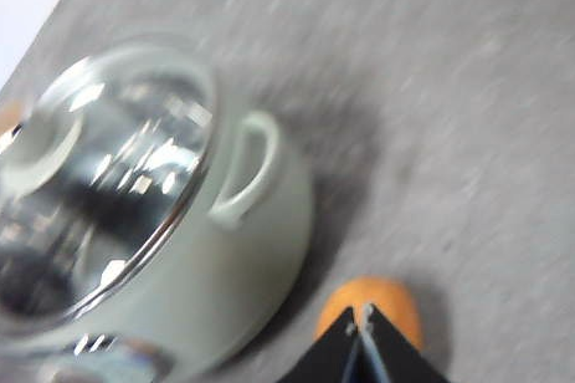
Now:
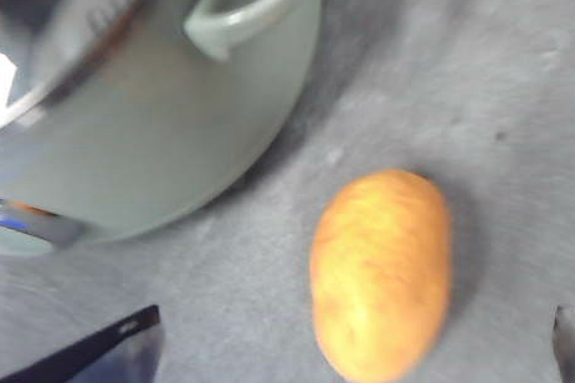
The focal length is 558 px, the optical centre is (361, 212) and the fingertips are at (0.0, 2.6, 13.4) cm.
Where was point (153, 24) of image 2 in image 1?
[190, 214]
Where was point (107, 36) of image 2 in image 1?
[165, 224]
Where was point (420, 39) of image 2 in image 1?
[384, 199]
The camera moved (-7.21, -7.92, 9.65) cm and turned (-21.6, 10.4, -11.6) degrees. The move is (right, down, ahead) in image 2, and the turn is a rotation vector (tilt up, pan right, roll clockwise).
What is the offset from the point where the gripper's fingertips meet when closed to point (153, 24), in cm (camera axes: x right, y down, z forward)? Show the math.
Same point in image 1: (190, 214)
Lens distortion: small
Corrected for the turn = (190, 214) rotated by (21.6, -10.4, 11.6) degrees = (76, -69)
Parallax in y = -69 - 24 = -93 px
Pixels from centre = -69 - 212 = -281 px
Depth = (focal length · move down - pixels from centre · move ahead) / parallax = (558 · (-7.92) - (-281) · 9.65) / (-93) = (-4419.36 - (-2711.65)) / (-93) = -1707.71 / (-93) = 18.4 cm
Right of the camera = (x - centre x) · depth / focal length = (153 - 361) · 18.4 / 558 = -6.9 cm
Down from the camera = (y - centre y) · depth / focal length = (24 - 212) · 18.4 / 558 = -6.2 cm
Offset = (right, down, depth) - fingertips = (-6.9, -6.2, 18.4) - (0.0, 2.6, 13.4) = (-6.9, -8.8, 5.0) cm
Is that point where the fingertips would close? no
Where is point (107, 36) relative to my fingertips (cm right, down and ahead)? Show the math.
Same point in image 1: (165, 224)
Lens distortion: small
Corrected for the turn = (165, 224) rotated by (21.6, -10.4, 11.6) degrees = (44, -64)
Parallax in y = -64 - 36 = -100 px
Pixels from centre = -64 - 212 = -276 px
Depth = (focal length · move down - pixels from centre · move ahead) / parallax = (558 · (-7.92) - (-276) · 9.65) / (-100) = (-4419.36 - (-2663.4)) / (-100) = -1755.96 / (-100) = 17.6 cm
Right of the camera = (x - centre x) · depth / focal length = (107 - 361) · 17.6 / 558 = -8.0 cm
Down from the camera = (y - centre y) · depth / focal length = (36 - 212) · 17.6 / 558 = -5.6 cm
Offset = (right, down, depth) - fingertips = (-8.0, -5.6, 17.6) - (0.0, 2.6, 13.4) = (-8.0, -8.2, 4.2) cm
Is that point where the fingertips would close? no
